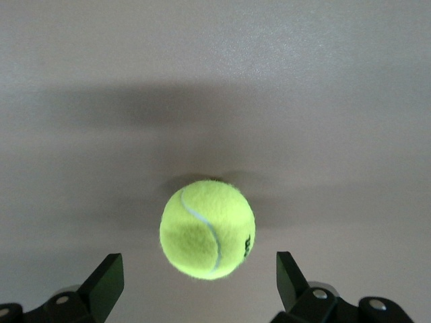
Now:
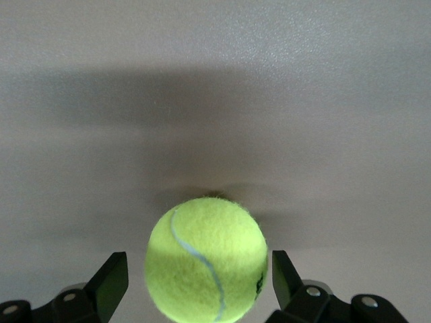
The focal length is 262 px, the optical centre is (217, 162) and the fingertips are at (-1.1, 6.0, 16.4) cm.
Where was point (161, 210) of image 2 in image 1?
[171, 191]
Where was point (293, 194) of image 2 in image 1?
[285, 181]
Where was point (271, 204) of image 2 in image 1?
[263, 188]
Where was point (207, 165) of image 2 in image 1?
[207, 156]
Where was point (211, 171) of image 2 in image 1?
[211, 161]
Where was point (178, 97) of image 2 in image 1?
[185, 103]
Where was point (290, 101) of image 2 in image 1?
[273, 106]
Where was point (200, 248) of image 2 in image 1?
[203, 213]
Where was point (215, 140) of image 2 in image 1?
[214, 136]
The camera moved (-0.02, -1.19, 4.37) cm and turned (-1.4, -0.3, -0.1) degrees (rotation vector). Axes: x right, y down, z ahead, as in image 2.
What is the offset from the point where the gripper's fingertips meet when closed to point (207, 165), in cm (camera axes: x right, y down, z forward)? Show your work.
In image 1: (207, 156)
Lens distortion: small, but the parallax is too slight for a reliable depth
Estimated depth ≈ 15.9 cm
Right of the camera = (x - centre x) * depth / focal length = (207 - 217) * 15.9 / 262 = -0.6 cm
Down from the camera = (y - centre y) * depth / focal length = (165 - 162) * 15.9 / 262 = 0.2 cm
From the fingertips = (right, down, depth) - fingertips = (-0.6, 0.2, 15.9) - (-1.1, 6.0, 16.4) = (0.5, -5.8, -0.5) cm
Between the fingers? no
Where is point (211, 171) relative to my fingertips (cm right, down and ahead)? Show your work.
In image 1: (211, 161)
Lens distortion: small, but the parallax is too slight for a reliable depth
Estimated depth ≈ 16.0 cm
Right of the camera = (x - centre x) * depth / focal length = (211 - 217) * 16.0 / 262 = -0.4 cm
Down from the camera = (y - centre y) * depth / focal length = (171 - 162) * 16.0 / 262 = 0.5 cm
From the fingertips = (right, down, depth) - fingertips = (-0.4, 0.5, 16.0) - (-1.1, 6.0, 16.4) = (0.7, -5.5, -0.4) cm
Between the fingers? no
